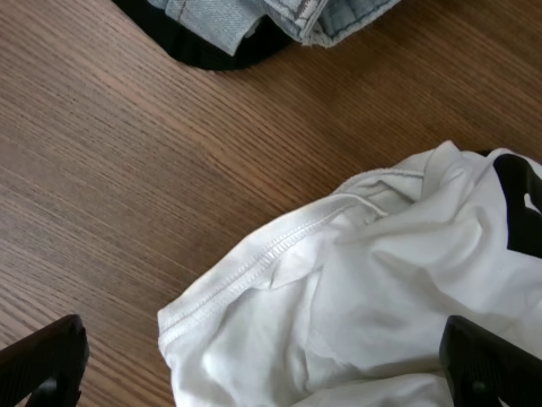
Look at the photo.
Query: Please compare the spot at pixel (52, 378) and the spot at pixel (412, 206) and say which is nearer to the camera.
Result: the spot at pixel (52, 378)
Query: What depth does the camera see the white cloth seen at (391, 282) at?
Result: 18.9 cm
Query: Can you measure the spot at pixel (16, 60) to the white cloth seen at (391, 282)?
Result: 22.4 cm
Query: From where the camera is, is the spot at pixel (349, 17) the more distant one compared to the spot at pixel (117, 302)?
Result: no
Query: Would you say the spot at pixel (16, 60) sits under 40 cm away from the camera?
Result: yes
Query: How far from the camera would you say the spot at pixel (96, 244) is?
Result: 20.2 cm
